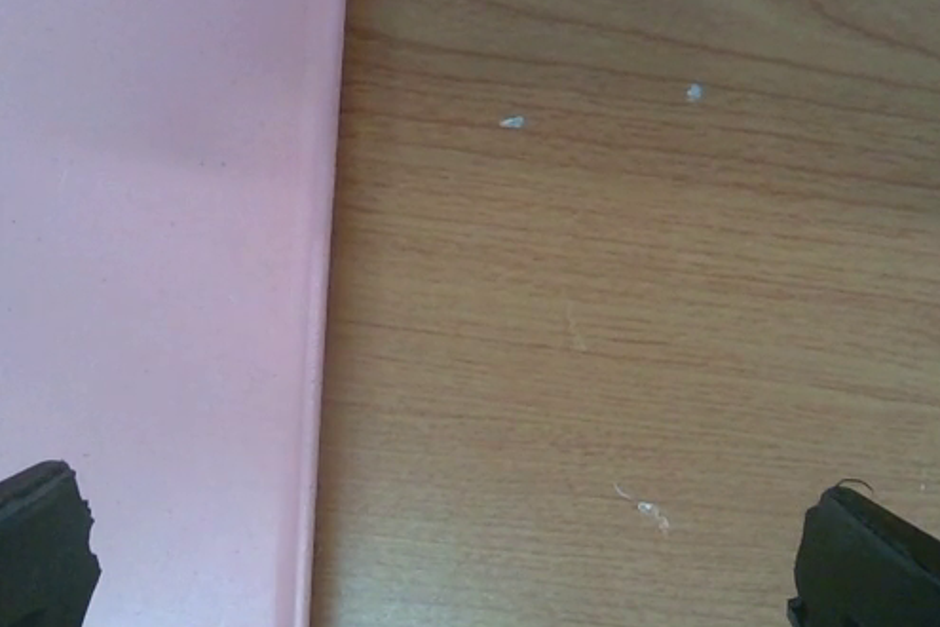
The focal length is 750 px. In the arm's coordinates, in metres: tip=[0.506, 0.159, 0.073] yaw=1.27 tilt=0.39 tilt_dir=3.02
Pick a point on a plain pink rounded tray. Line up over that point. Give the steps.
Plain pink rounded tray: at (88, 0)
Where the gripper would land: (471, 404)
Gap right in the picture ≈ -0.079 m
Gap up in the picture ≈ 0.082 m
Picture right, in the arm's axes = (cos(yaw), sin(yaw)) = (cos(1.27), sin(1.27)) = (0.296, 0.955)
Picture up, in the arm's axes = (-sin(yaw), cos(yaw)) = (-0.955, 0.296)
Move = gap right × picture right + gap up × picture up = -0.079 × (0.296, 0.955) + 0.082 × (-0.955, 0.296) = (-0.102, -0.051) m
Target = tip + move = (0.506, 0.159) + (-0.102, -0.051) = (0.404, 0.108) m
Length of the move = √((-0.102)² + (-0.051)²) = 0.114 m
Lined up already (within 0.02 m)? 0.114 ≥ 0.02, so no
